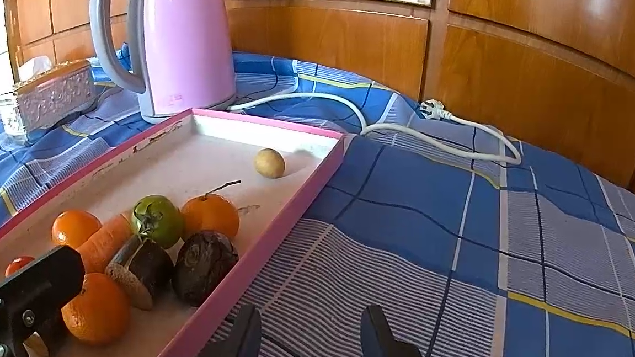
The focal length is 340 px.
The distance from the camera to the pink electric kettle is 33.4 cm.
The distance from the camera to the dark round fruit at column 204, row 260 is 17.1 cm.
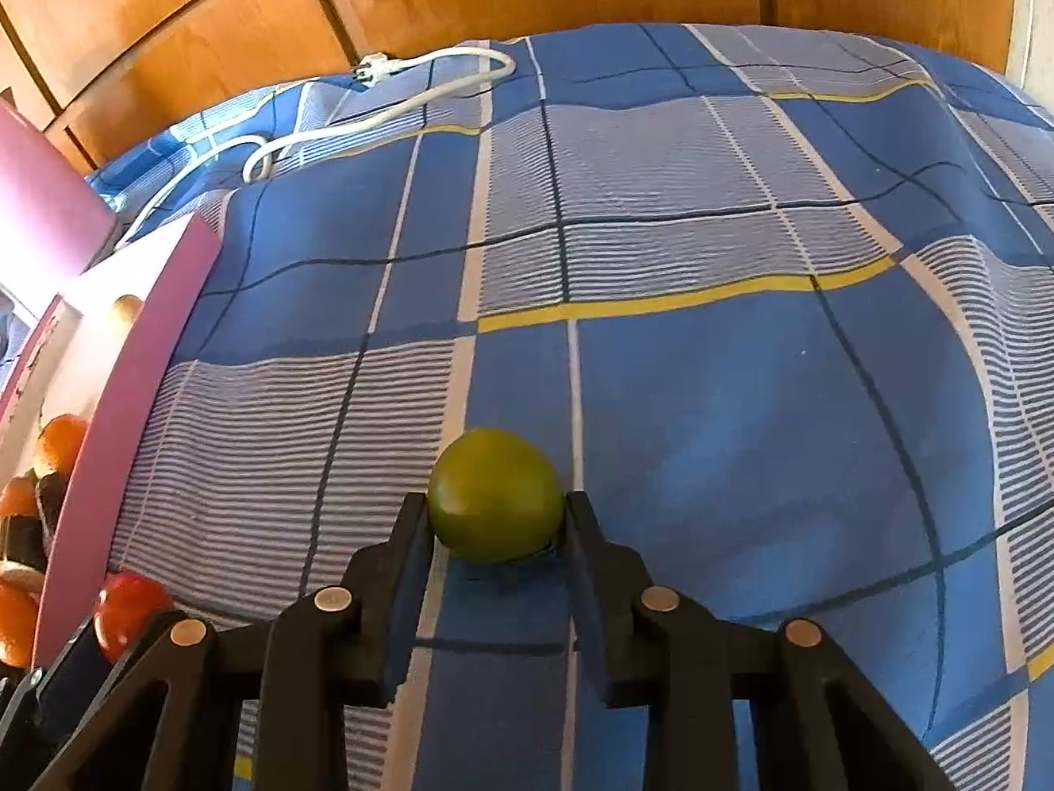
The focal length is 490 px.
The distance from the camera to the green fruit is 10.6 cm.
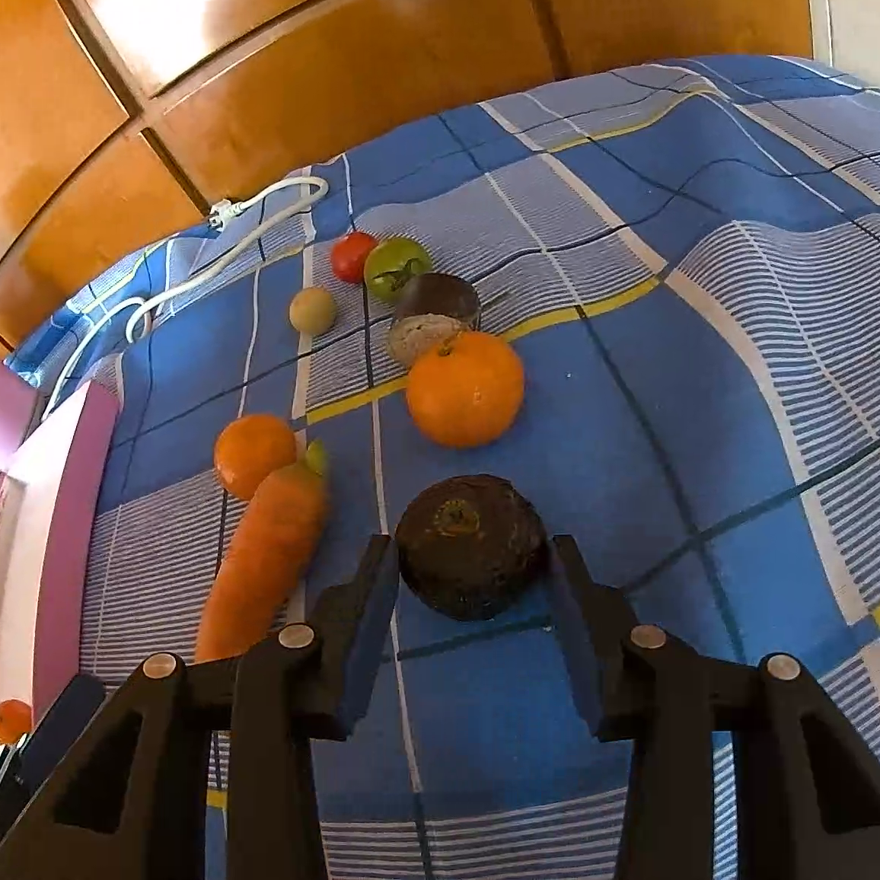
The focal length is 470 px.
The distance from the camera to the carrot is 13.6 cm.
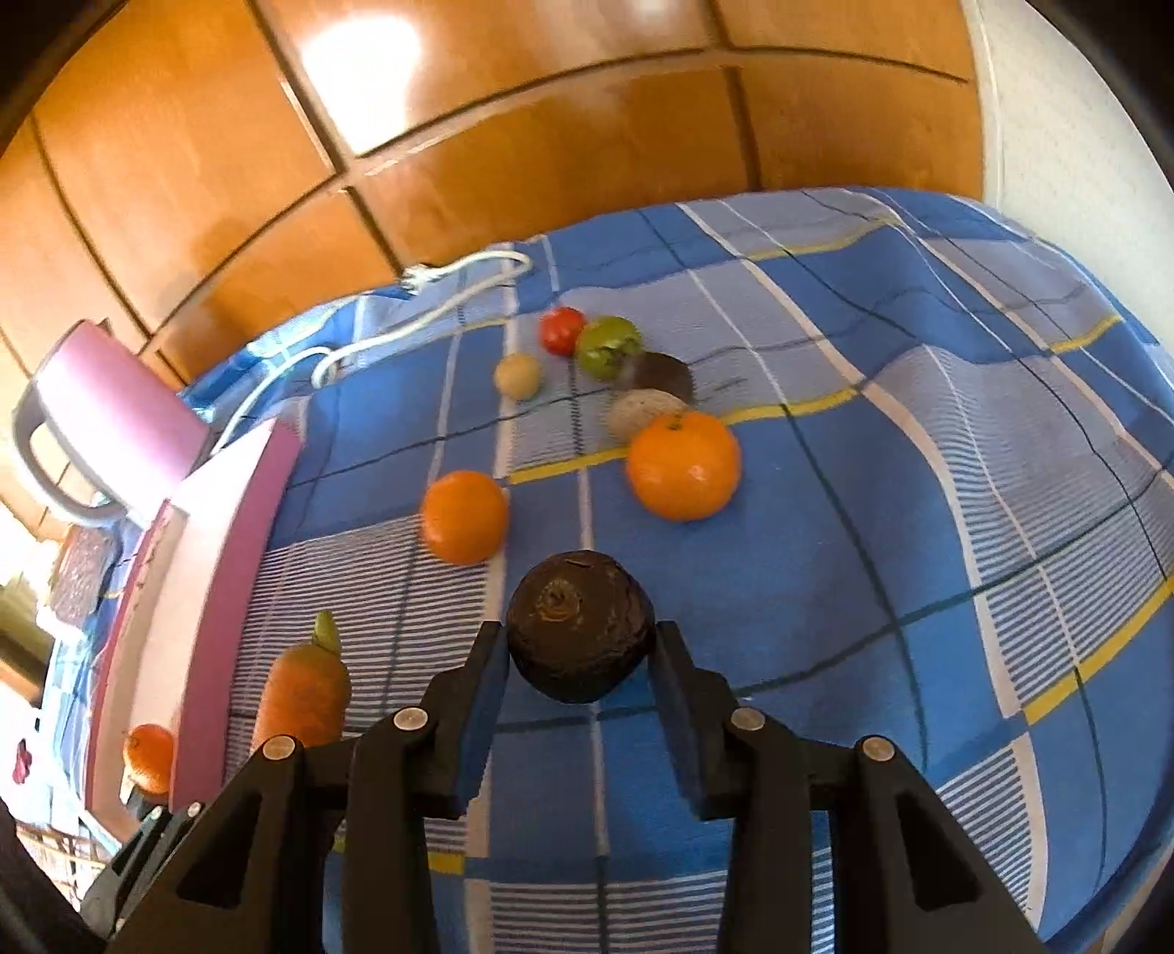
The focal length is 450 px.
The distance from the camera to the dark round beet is 11.2 cm.
